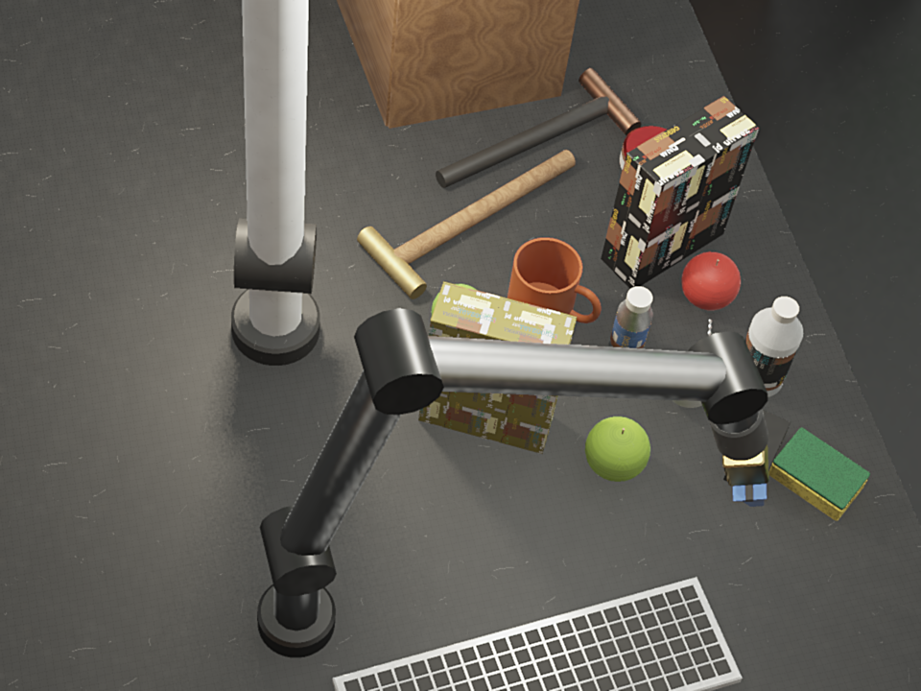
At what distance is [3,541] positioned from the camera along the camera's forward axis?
203.5 centimetres

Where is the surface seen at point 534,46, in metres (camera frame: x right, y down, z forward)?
(0.098, -0.394, 2.384)

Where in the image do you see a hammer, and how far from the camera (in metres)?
(547, 131), 2.418 metres

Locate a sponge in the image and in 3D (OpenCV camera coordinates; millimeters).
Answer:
(818, 473), at (424, 152, 2139)

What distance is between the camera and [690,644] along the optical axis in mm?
2017

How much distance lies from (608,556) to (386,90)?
0.703 m

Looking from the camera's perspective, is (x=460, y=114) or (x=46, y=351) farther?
(x=460, y=114)

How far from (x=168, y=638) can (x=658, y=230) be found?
0.767 meters

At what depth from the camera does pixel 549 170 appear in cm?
237.9

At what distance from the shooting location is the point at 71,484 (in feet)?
6.837

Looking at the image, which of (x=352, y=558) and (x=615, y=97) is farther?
(x=615, y=97)

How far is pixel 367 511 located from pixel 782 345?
528mm

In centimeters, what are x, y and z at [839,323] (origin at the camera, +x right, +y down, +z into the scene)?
(72.7, -4.1, 346.2)

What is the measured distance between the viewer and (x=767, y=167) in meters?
3.670

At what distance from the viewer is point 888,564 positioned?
6.939ft

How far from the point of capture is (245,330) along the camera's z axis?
2182 mm

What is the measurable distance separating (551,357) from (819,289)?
1.920m

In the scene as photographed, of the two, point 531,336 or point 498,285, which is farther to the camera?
point 498,285

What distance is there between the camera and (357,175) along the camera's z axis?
237.8 cm
